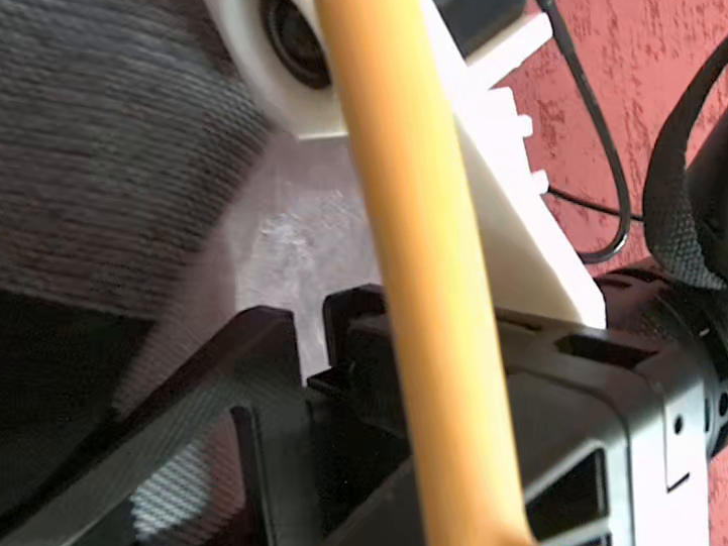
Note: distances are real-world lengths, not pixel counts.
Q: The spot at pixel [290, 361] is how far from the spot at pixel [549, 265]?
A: about 0.065 meters
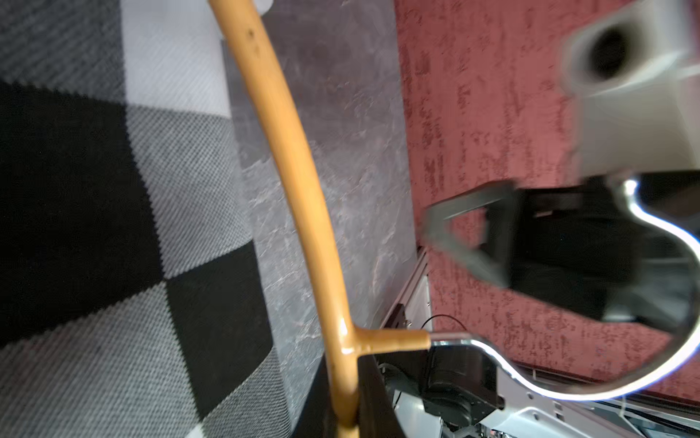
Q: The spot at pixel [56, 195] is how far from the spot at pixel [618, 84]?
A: about 0.235 meters
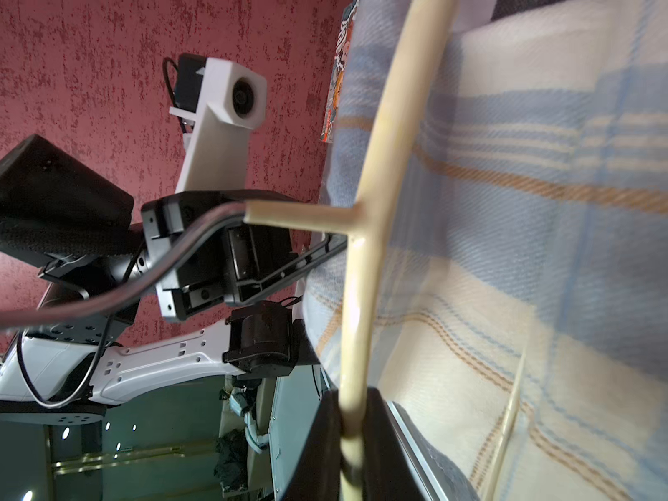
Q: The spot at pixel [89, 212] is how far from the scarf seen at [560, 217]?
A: about 0.262 meters
